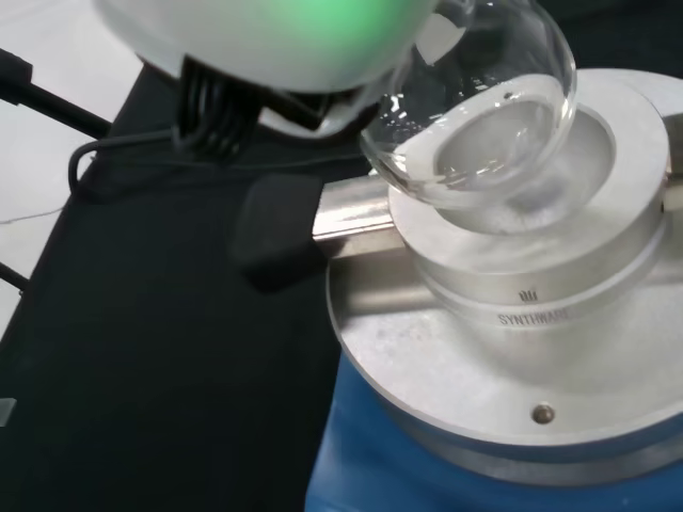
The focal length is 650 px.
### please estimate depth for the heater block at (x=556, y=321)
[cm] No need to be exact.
~18 centimeters

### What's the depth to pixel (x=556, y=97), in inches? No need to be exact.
~6 inches

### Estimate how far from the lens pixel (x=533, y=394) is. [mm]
~176 millimeters

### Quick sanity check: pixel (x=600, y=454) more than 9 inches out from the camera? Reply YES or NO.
NO

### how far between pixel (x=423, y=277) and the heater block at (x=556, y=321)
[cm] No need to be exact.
~4 centimeters

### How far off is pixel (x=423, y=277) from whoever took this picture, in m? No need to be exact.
~0.20 meters

